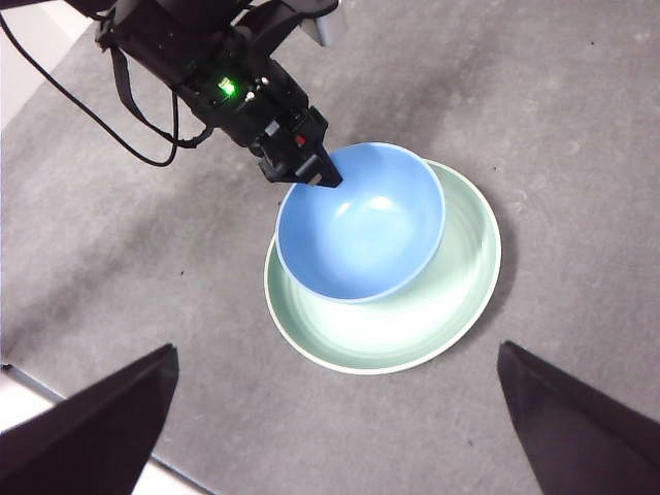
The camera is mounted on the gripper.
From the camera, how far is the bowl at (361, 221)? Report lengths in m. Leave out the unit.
0.414
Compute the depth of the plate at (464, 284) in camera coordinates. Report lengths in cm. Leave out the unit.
37.3
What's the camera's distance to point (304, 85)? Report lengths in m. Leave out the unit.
0.550
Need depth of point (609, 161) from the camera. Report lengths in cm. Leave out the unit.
38.3
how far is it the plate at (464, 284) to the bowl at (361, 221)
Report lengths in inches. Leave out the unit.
4.1
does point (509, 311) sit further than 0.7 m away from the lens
no
